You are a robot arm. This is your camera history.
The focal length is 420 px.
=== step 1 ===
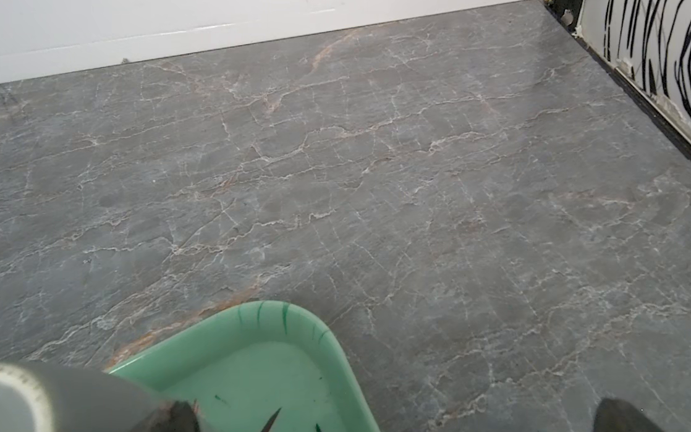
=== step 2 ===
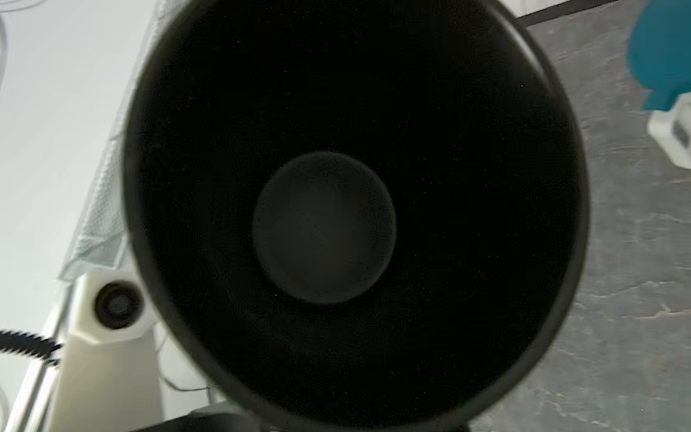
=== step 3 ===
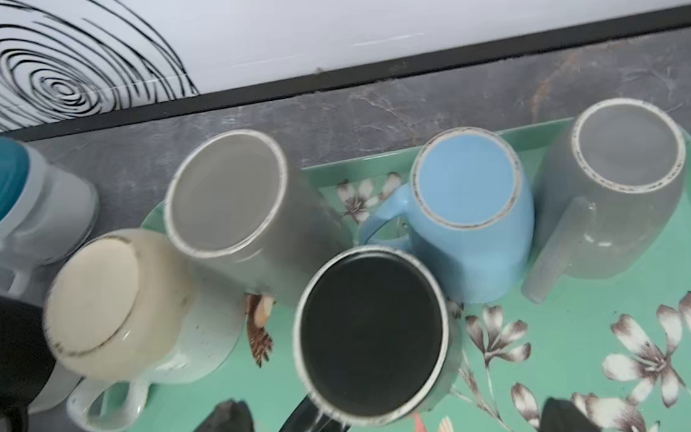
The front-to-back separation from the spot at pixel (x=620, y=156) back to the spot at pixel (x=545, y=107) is 132 mm.
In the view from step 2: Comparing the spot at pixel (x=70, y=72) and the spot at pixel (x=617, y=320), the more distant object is the spot at pixel (x=70, y=72).
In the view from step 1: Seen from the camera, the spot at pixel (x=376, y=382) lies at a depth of 187 mm.
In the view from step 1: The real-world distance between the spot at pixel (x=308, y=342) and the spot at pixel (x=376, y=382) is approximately 35 mm.
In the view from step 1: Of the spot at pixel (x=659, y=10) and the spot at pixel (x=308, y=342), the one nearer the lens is the spot at pixel (x=308, y=342).
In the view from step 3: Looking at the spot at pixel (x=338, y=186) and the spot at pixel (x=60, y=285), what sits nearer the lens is the spot at pixel (x=60, y=285).
